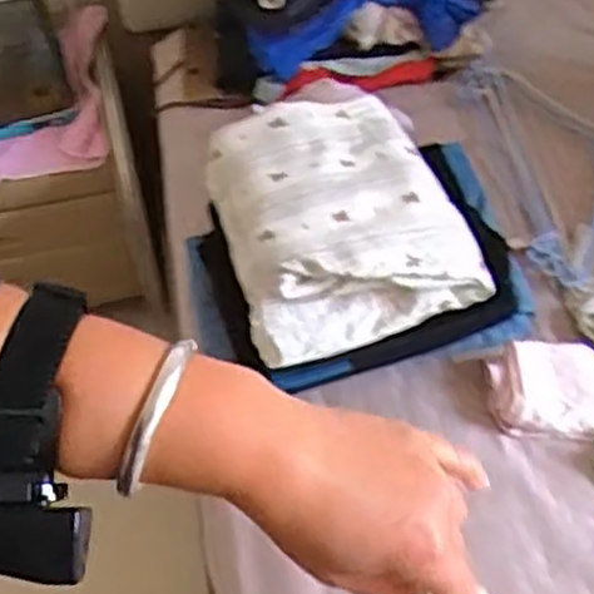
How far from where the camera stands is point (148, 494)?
1.129m

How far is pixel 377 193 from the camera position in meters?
0.879

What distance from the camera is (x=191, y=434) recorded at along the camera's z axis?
0.345 meters

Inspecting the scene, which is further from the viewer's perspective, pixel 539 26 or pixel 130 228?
pixel 130 228

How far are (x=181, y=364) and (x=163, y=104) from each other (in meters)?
1.021

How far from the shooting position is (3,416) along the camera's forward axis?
1.094 ft

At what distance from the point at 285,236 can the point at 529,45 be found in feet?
1.883

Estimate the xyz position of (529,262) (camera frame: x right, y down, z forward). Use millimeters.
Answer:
(256, -38, 998)

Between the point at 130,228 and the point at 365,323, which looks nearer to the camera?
the point at 365,323

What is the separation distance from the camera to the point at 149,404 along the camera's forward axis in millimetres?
349

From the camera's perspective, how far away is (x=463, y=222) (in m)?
0.854

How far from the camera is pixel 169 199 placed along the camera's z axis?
1357 millimetres

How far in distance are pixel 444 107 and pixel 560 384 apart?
0.454 meters

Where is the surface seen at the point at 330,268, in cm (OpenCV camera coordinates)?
(3.0, -2.5, 80.9)

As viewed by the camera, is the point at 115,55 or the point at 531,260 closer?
the point at 531,260

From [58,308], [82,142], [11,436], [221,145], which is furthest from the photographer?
[82,142]

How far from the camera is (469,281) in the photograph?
82.5 cm

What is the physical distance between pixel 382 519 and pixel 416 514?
1.5 cm

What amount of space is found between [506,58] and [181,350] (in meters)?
0.959

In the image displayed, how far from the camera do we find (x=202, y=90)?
1270 millimetres

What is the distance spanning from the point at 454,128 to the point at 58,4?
81.1cm

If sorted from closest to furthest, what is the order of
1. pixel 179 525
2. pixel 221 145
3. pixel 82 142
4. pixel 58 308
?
pixel 58 308 → pixel 221 145 → pixel 179 525 → pixel 82 142

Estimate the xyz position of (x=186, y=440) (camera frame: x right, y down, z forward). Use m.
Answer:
(-0.042, 0.055, 0.346)
